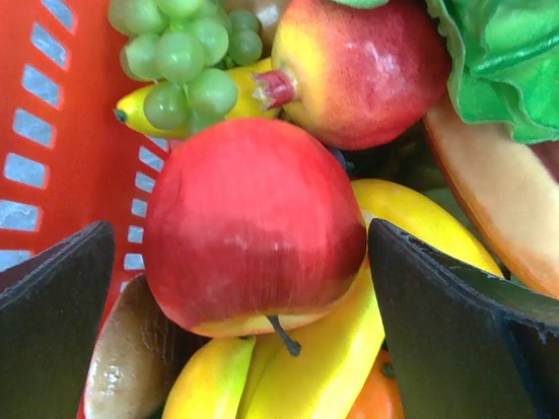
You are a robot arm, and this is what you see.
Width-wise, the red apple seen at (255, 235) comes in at 2.8 inches.
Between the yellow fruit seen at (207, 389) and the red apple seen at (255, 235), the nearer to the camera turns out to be the red apple.
